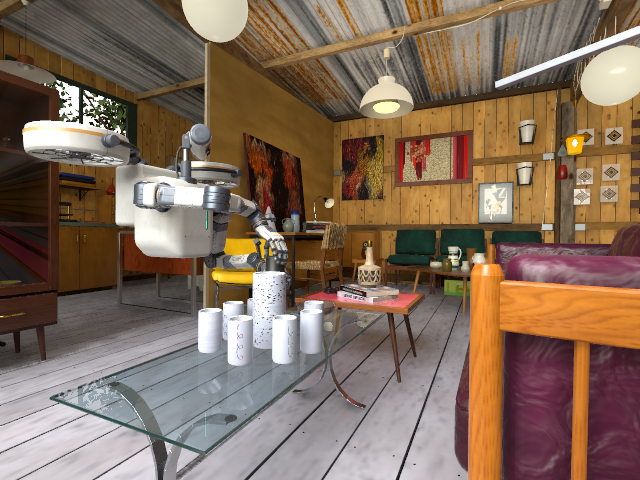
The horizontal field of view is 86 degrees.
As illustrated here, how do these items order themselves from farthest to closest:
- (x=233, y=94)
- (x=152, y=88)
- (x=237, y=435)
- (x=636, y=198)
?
1. (x=152, y=88)
2. (x=636, y=198)
3. (x=233, y=94)
4. (x=237, y=435)

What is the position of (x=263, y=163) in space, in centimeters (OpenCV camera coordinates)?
(-62.6, -84.8, 381.0)

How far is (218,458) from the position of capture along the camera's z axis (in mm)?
1110

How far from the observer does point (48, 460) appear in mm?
1094

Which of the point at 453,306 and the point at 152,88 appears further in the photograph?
the point at 152,88

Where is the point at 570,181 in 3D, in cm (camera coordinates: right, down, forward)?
(318.3, -74.3, 436.7)

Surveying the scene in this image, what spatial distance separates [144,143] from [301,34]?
3.243 m

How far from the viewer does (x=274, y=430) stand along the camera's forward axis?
1.273 metres

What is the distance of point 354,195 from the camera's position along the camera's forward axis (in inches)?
223.77

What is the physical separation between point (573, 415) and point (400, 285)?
15.737ft

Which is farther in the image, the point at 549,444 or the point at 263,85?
the point at 263,85

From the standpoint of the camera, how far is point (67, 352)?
82.40 inches

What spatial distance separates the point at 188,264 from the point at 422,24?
331.6 cm

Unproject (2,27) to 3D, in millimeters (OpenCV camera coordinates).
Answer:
(-3626, -2427, 3926)

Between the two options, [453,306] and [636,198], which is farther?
[636,198]

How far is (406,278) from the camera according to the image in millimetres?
5348

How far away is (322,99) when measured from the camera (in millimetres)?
5315

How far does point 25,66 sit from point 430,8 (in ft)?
13.132

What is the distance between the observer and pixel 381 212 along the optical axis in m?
5.552

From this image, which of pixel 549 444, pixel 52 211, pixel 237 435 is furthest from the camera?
pixel 52 211

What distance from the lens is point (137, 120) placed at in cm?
545.8

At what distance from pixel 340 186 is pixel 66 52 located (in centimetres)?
415.1

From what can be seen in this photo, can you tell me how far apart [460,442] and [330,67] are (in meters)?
4.612
